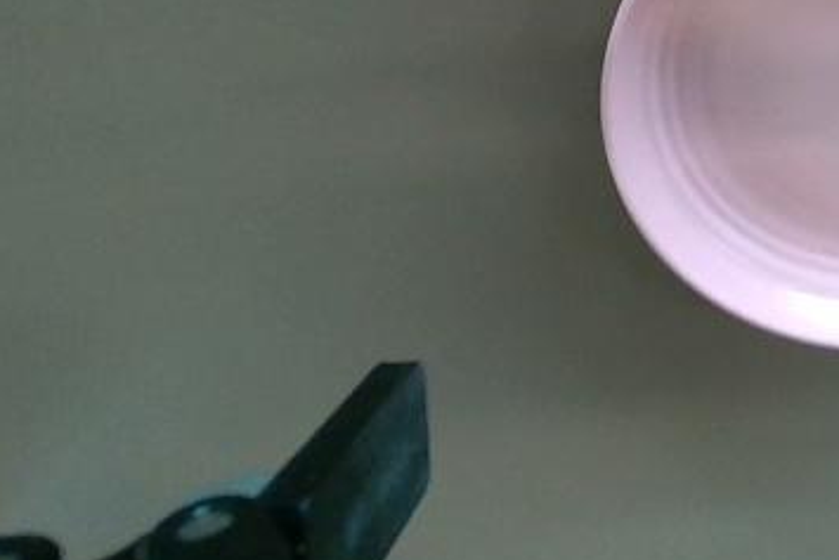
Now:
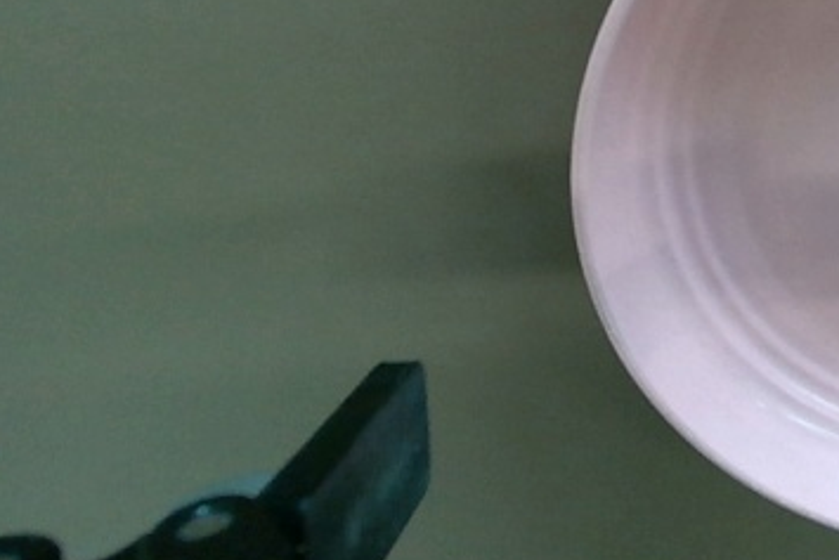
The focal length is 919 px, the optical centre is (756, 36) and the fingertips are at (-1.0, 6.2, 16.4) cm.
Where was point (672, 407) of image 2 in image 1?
[650, 228]
